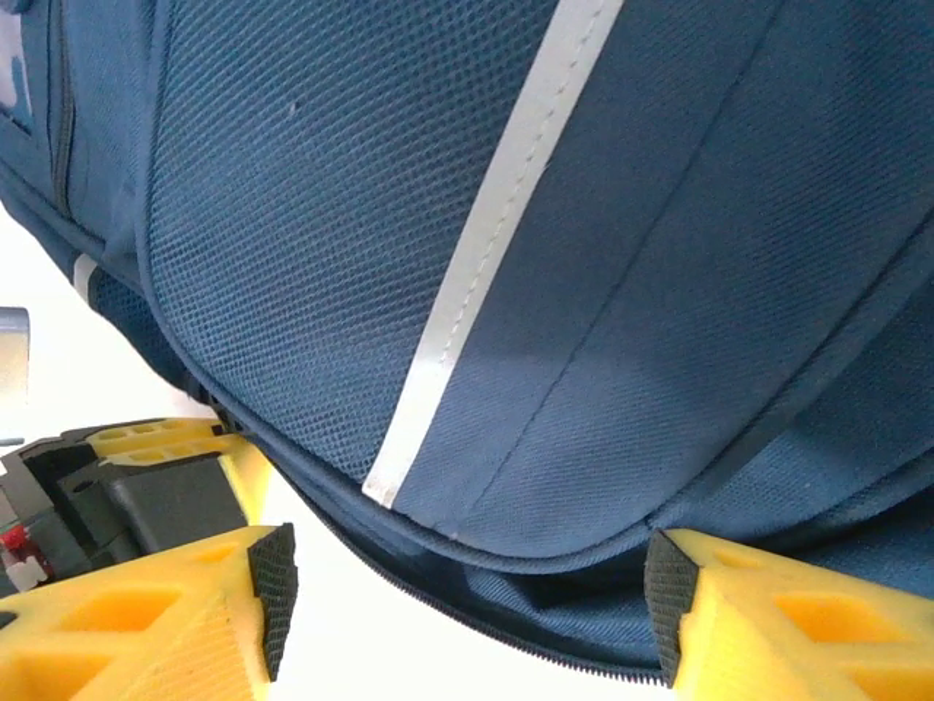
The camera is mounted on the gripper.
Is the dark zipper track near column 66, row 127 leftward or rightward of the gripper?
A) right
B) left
B)

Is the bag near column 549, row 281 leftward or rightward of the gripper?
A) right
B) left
A)

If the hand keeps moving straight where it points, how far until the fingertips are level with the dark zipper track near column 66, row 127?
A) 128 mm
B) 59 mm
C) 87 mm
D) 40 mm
A)

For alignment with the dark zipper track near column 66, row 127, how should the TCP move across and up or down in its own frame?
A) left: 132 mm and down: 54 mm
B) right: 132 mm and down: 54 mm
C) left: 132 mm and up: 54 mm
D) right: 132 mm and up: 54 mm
C)

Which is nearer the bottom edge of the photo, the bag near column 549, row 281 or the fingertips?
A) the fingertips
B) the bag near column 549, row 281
A)

